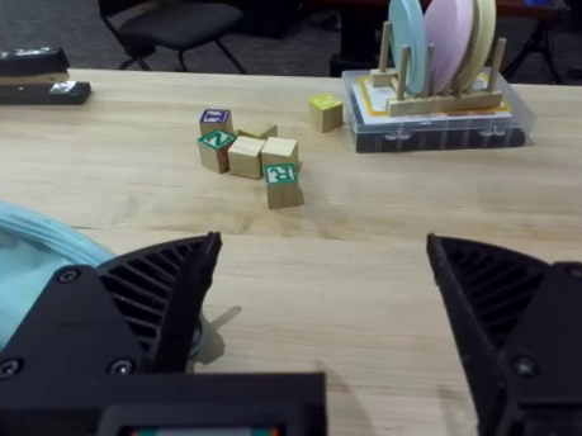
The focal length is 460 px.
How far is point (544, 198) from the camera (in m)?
0.447
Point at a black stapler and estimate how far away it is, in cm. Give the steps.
Position in the image: (19, 76)
Opposite edges: (10, 51), (10, 104)
Apparent span = 104 − 51 = 53 px
Physical span ≈ 6.6 cm
Depth = focal length × physical span / apparent span = 460 × 6.6 / 53 = 57.3 cm
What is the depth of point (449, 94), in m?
0.492
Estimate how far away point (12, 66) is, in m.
0.554
